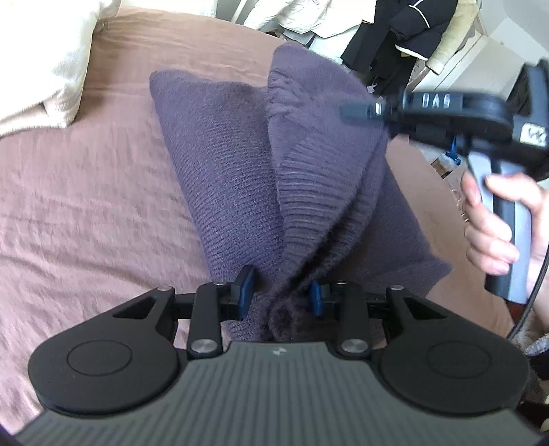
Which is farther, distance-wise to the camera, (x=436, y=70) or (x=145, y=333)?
(x=436, y=70)

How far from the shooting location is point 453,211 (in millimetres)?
535

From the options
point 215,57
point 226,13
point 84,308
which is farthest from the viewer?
point 226,13

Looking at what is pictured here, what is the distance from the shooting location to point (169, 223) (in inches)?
7.12

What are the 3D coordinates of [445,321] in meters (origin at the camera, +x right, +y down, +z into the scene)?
(0.052, 0.032, 0.063)

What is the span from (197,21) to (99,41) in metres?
0.303

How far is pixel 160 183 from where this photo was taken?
0.640ft

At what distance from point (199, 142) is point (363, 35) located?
1.197 m

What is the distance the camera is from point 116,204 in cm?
16.6

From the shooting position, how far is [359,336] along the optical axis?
0.212ft

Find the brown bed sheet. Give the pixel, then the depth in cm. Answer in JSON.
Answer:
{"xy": [86, 213], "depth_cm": 15.0}

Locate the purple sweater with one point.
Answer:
(309, 178)

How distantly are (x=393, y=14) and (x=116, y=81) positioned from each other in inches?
50.29

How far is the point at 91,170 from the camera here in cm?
16.7

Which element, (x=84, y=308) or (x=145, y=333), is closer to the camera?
(x=145, y=333)

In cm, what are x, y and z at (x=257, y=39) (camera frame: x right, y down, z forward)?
(-4.8, -46.8, 56.5)

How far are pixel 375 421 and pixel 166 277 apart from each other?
0.502 feet

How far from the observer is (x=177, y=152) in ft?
0.597

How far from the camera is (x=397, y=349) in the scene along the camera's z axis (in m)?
0.056
